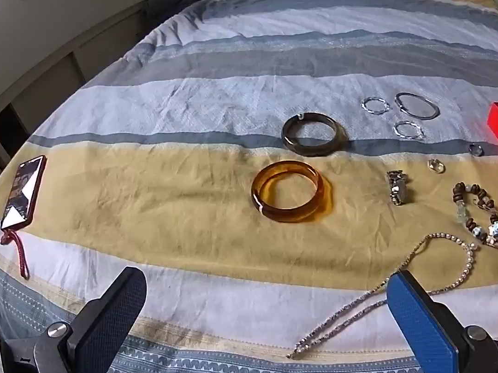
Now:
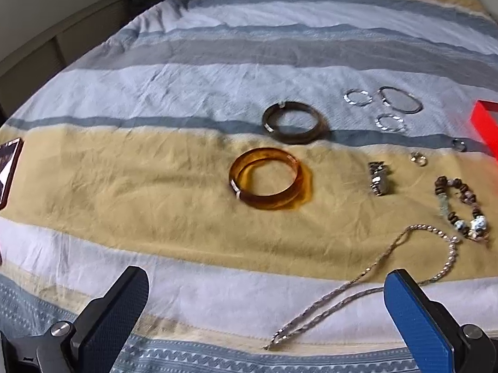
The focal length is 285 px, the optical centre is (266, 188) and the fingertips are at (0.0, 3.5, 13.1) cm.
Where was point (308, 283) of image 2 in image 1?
[330, 294]
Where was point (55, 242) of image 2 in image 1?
[83, 258]
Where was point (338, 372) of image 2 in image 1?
out of view
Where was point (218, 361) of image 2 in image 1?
[243, 370]
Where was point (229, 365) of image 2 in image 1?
out of view
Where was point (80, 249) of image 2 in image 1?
[107, 265]
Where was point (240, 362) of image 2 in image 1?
[263, 370]
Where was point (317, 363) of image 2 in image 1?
[337, 371]
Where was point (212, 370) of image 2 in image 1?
out of view
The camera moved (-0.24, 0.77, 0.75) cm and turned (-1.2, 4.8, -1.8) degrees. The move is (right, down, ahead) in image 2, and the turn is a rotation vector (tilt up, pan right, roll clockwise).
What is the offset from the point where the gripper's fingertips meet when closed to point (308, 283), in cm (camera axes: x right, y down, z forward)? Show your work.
In image 1: (330, 294)
Lens distortion: small
Without the rotation = (330, 294) rotated by (1.2, -4.8, 1.8) degrees = (302, 287)
Parallax in x = 302 - 308 = -6 px, too small to triangulate
Depth by eye ≈ 21.4 cm
Right of the camera ≈ 3.3 cm
Down from the camera ≈ 7.5 cm
From the fingertips = (right, down, depth) - fingertips = (3.3, 7.5, 21.4) - (0.0, 3.5, 13.1) = (3.3, 4.0, 8.3) cm
If I closed now, would that point be between the fingertips? no
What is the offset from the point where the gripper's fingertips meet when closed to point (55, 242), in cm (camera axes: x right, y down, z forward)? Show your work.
In image 1: (83, 258)
Lens distortion: too large to triangulate
Depth by eye ≈ 23.2 cm
Right of the camera ≈ -22.0 cm
Down from the camera ≈ 5.7 cm
From the fingertips = (right, down, depth) - fingertips = (-22.0, 5.7, 23.2) - (0.0, 3.5, 13.1) = (-22.0, 2.2, 10.1) cm
If I closed now, would that point be between the fingertips? no
